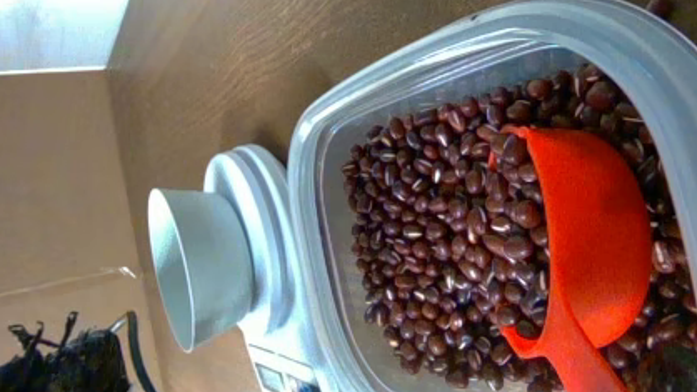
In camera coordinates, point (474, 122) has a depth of 6 inches.
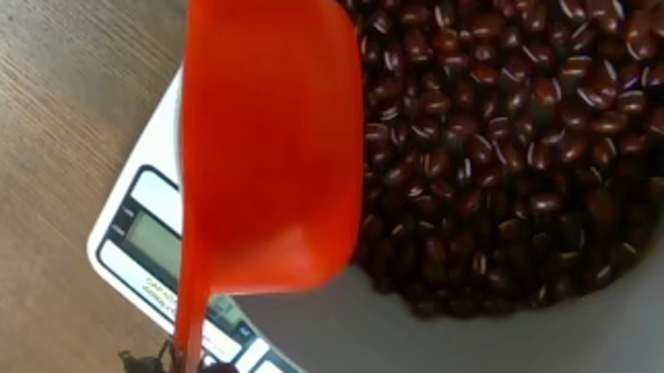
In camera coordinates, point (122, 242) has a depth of 10 inches.
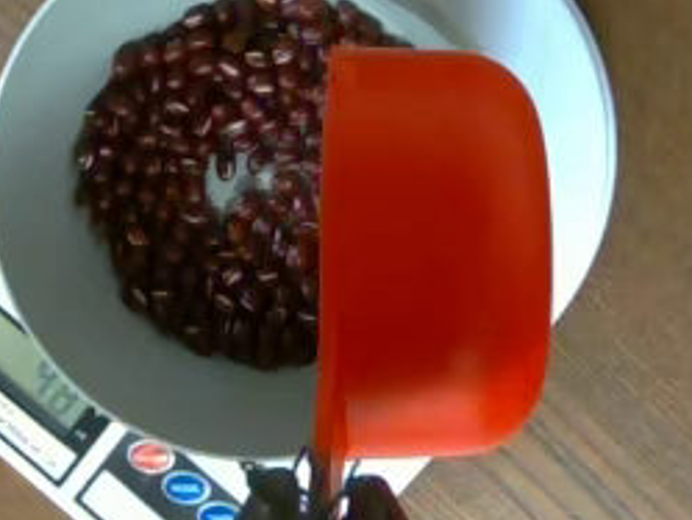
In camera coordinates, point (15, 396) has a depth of 11 inches.
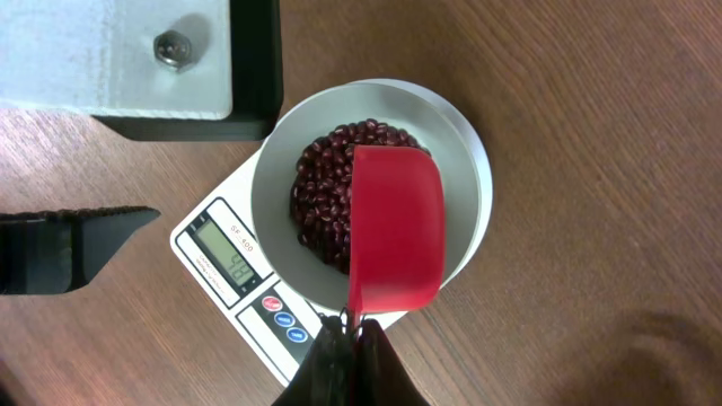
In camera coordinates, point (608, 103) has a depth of 10 inches.
